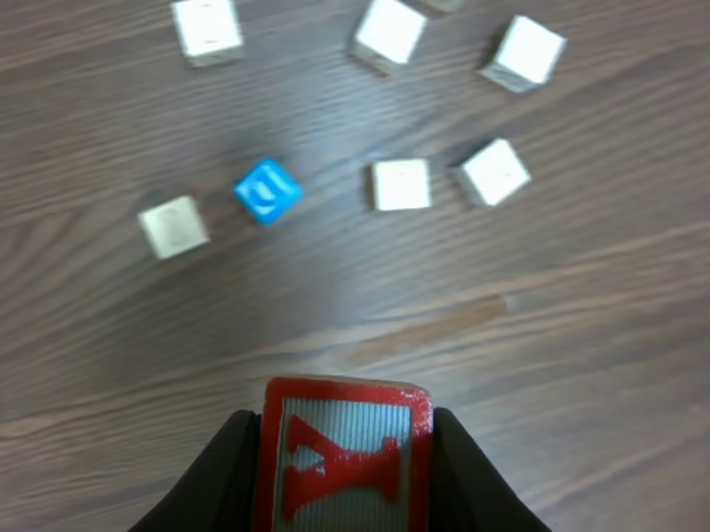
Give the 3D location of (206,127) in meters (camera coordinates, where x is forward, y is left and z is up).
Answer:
(0.297, 0.094, 0.087)

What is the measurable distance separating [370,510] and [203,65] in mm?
279

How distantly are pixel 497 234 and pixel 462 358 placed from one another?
0.297ft

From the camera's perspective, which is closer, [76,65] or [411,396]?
[411,396]

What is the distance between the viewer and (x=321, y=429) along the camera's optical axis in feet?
0.259

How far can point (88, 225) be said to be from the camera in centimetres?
29.7

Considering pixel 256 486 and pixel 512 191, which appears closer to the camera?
pixel 256 486

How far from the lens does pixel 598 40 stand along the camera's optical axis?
12.68 inches

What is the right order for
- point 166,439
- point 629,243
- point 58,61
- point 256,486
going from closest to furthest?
1. point 256,486
2. point 58,61
3. point 166,439
4. point 629,243

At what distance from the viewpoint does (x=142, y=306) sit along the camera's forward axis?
30.9cm

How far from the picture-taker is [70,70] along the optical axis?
0.281 metres

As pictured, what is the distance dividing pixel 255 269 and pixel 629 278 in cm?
26.5

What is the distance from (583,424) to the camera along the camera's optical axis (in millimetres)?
366

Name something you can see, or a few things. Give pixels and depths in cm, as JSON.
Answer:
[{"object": "plain cream cube", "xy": [173, 226], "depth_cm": 27.6}, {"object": "blue-faced cube", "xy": [265, 191], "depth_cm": 27.9}]

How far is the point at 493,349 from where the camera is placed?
34.7 cm

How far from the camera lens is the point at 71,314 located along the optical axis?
304 mm

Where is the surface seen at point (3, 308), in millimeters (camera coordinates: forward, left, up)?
(297, 228, -27)

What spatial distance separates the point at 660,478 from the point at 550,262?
0.657ft
